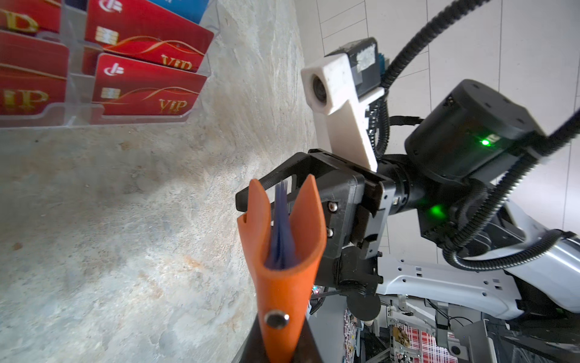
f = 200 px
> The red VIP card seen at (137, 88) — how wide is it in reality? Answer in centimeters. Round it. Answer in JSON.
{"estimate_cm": 4}
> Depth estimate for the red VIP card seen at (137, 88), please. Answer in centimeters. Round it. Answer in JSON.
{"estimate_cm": 15}
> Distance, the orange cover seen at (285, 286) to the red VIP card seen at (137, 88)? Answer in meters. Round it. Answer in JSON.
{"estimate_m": 0.18}
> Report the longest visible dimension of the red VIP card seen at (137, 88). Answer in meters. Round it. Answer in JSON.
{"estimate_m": 0.08}
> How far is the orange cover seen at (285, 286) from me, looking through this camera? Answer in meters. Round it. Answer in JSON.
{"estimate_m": 0.05}
